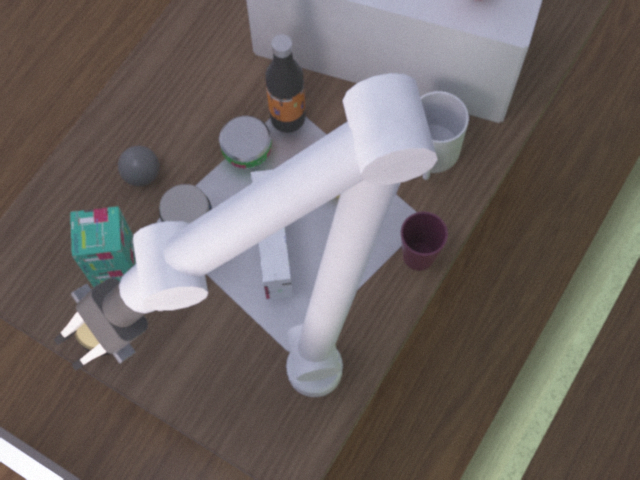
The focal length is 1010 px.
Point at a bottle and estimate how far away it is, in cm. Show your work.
Position in the image: (285, 87)
Edges: (266, 85), (303, 81)
Apparent size = √((303 − 266)² + (85 − 81)²) = 37 px
Physical size ≈ 5.8 cm
Distance from the camera = focal length × physical size / apparent size = 1010 × 5.8 / 37 = 158.3 cm
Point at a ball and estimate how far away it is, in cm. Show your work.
Position in the image: (138, 166)
Edges: (118, 166), (158, 166)
Apparent size = 158 − 118 = 40 px
Physical size ≈ 6.3 cm
Distance from the camera = focal length × physical size / apparent size = 1010 × 6.3 / 40 = 159.1 cm
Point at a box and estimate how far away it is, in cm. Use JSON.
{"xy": [102, 244], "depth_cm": 141.8}
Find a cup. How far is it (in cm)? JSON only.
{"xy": [422, 239], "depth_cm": 160.7}
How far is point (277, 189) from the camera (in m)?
0.881
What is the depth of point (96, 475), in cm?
208.6
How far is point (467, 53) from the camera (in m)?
1.541
